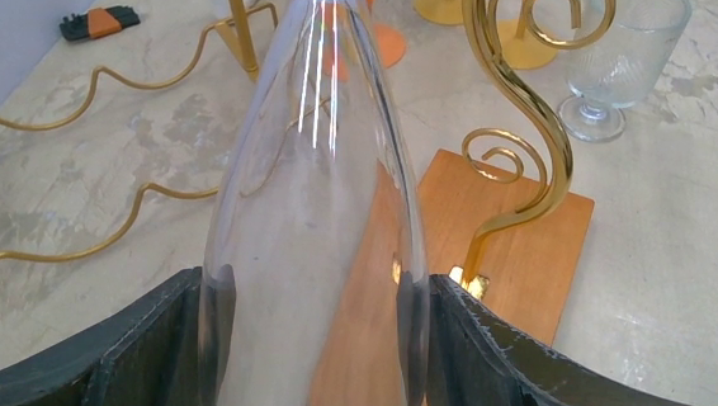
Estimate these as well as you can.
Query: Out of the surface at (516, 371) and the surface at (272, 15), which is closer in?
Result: The surface at (516, 371)
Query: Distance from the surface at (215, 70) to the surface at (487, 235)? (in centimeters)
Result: 34.1 cm
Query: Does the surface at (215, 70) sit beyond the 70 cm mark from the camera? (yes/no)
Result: No
